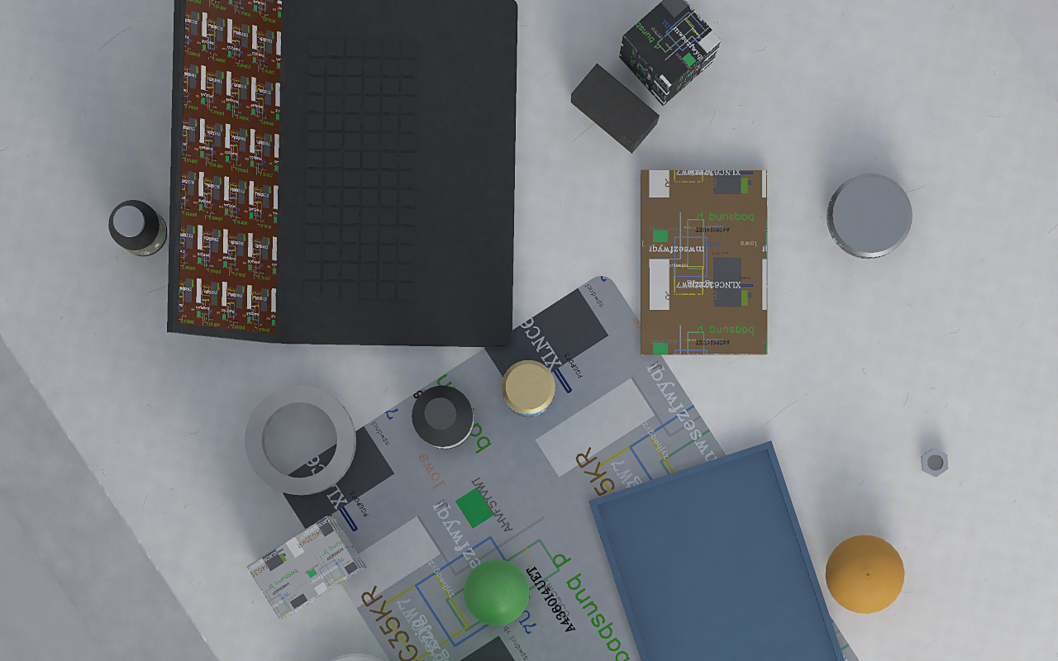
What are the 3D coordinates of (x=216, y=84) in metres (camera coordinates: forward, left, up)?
(3.998, 0.308, 0.243)

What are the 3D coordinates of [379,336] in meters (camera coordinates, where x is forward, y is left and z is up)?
(4.116, 0.152, -0.006)

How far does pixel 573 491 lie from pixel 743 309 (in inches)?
9.97

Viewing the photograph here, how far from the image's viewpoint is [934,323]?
4.129 m

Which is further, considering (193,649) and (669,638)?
(193,649)

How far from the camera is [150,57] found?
4.143 metres

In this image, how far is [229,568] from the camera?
162.09 inches

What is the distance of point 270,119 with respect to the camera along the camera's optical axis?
4101mm

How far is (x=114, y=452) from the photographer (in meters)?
4.123

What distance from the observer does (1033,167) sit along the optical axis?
4137 millimetres

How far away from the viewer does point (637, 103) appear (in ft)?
13.299

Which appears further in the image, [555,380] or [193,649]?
[193,649]

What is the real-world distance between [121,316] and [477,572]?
45.0cm

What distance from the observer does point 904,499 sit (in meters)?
4.120

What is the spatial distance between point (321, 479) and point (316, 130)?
358 millimetres

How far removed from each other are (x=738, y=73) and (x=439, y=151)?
316 mm

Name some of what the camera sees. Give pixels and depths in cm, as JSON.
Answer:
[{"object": "can", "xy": [528, 388], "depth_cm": 399.1}]
